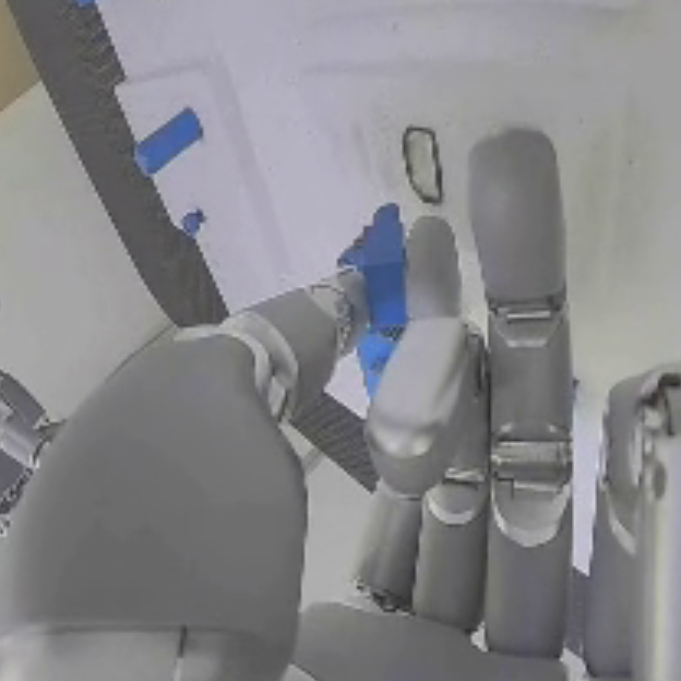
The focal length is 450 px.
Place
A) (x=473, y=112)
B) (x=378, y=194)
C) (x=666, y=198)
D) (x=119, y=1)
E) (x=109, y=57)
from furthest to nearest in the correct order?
1. (x=109, y=57)
2. (x=119, y=1)
3. (x=378, y=194)
4. (x=473, y=112)
5. (x=666, y=198)

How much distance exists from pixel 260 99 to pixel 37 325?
3.851 feet

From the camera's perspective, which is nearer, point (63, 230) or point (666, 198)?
point (666, 198)

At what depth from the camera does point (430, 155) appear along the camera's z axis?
0.140 metres

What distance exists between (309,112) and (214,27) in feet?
0.222

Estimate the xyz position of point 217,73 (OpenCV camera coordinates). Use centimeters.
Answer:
(-6.1, -10.8, 20.3)

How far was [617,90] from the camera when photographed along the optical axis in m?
0.090

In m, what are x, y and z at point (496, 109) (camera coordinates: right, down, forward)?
(0.045, -0.054, 0.118)

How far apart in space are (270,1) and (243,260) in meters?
0.173

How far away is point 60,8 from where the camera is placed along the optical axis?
0.337 m

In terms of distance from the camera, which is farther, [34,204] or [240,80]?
[34,204]

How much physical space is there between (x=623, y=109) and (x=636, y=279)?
0.138 ft

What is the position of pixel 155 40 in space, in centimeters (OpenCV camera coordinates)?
(-11.4, -15.0, 23.8)

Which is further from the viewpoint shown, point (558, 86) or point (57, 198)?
point (57, 198)

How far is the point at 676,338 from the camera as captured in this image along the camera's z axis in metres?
0.113

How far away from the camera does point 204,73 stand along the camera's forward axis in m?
0.202

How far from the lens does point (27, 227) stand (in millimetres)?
981

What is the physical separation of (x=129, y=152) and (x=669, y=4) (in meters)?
0.458

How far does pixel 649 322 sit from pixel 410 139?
0.090m

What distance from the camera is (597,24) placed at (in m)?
0.085

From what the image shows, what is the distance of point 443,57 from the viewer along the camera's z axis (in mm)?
121

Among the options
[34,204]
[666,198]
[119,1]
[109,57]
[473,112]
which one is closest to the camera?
[666,198]

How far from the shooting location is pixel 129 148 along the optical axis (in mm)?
405
